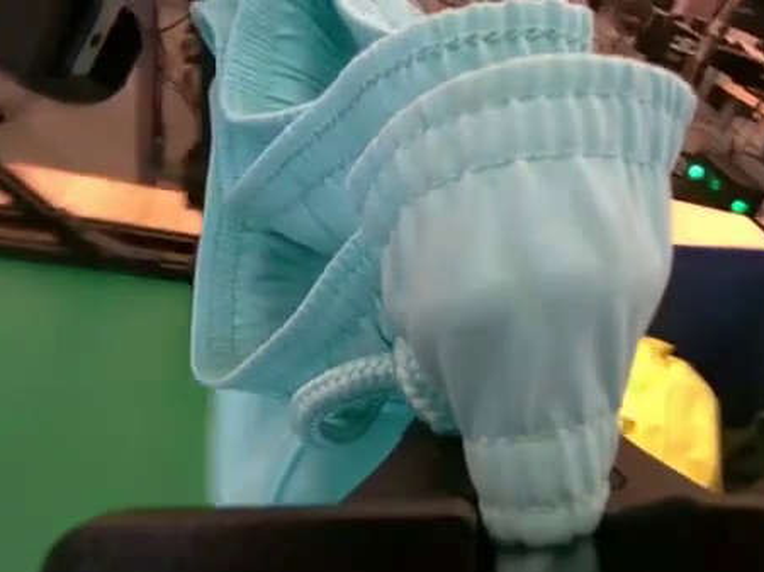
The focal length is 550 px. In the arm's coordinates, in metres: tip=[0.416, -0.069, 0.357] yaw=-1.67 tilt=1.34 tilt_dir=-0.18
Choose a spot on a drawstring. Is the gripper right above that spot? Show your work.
Drawstring: at (342, 403)
Spot straight below the gripper: below the image
Offset right in the image ≈ -0.027 m
Offset up in the image ≈ -0.005 m (as if seen from straight overhead; perspective puts the point's pixel above the landing spot)
Image right, in the arm's axes = (cos(yaw), sin(yaw)) = (cos(-1.67), sin(-1.67)) = (-0.099, -0.995)
Image up, in the arm's axes = (-sin(yaw), cos(yaw)) = (0.995, -0.099)
Move = offset right × image right + offset up × image up = -0.027 × (-0.099, -0.995) + (-0.005) × (0.995, -0.099) = (-0.002, 0.027) m
New position = tip + move = (0.416, -0.069) + (-0.002, 0.027) = (0.414, -0.042) m
Distance to move = √((-0.002)² + 0.027²) = 0.027 m
Lined up (within 0.02 m)? 0.027 ≥ 0.02, so no
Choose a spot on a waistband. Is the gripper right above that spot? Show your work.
Waistband: at (544, 467)
Spot straight below the gripper: below the image
Offset right in the image ≈ -0.006 m
Offset up in the image ≈ -0.039 m (as if seen from straight overhead; perspective puts the point's pixel above the landing spot)
Image right, in the arm's axes = (cos(yaw), sin(yaw)) = (cos(-1.67), sin(-1.67)) = (-0.099, -0.995)
Image up, in the arm's axes = (-sin(yaw), cos(yaw)) = (0.995, -0.099)
Move = offset right × image right + offset up × image up = -0.006 × (-0.099, -0.995) + (-0.039) × (0.995, -0.099) = (-0.038, 0.010) m
New position = tip + move = (0.416, -0.069) + (-0.038, 0.010) = (0.378, -0.059) m
Distance to move = √((-0.038)² + 0.010²) = 0.039 m
Lined up (within 0.02 m)? 0.039 ≥ 0.02, so no
